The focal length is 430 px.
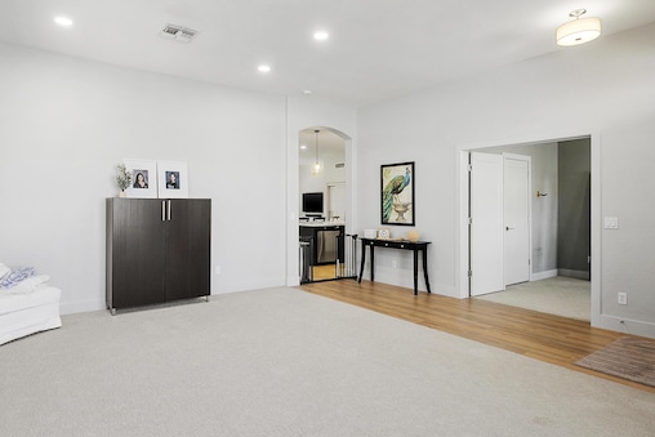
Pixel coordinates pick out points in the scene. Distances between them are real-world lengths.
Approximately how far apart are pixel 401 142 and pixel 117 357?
4.79 metres

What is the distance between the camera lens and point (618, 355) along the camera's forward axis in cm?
354

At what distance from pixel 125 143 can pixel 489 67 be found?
14.4 ft

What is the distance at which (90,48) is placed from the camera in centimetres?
438

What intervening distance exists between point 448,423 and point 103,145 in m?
4.50

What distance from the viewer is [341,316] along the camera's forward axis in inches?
181

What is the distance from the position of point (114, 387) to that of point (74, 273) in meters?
2.42

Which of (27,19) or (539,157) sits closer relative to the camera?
(27,19)

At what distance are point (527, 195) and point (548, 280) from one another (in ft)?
4.80

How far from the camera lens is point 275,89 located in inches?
238

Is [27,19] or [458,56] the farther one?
[458,56]

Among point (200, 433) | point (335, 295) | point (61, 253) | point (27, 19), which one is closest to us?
point (200, 433)

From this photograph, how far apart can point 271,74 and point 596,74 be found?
3.47m

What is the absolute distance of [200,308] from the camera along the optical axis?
15.9ft

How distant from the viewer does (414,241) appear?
607cm

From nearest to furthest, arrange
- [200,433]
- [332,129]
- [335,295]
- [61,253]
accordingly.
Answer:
[200,433] → [61,253] → [335,295] → [332,129]

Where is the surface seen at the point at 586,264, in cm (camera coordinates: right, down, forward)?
(426, 78, 736)

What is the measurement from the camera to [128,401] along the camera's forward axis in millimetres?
2464

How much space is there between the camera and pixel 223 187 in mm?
5756

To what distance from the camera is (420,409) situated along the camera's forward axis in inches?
98.0

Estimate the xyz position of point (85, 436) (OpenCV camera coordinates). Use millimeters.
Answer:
(-1235, 1113, 2058)

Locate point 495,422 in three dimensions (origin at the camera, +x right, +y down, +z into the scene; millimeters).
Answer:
(915, 1116, 2358)

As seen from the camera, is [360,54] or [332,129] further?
[332,129]
